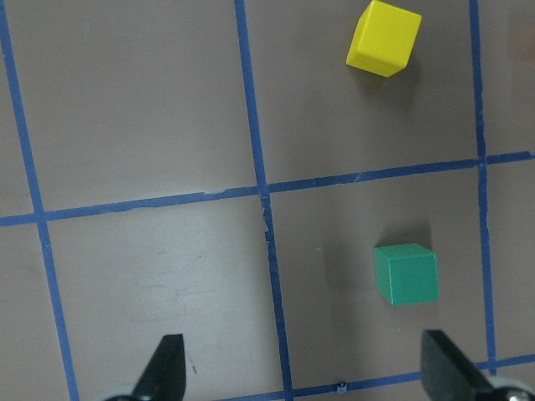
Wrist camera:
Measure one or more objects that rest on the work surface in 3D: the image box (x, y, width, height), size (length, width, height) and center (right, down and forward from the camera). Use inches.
green cube: [374, 243, 65, 63], [2.1, 2.1, 2.0], [5.7, 3.0, 16.3] in

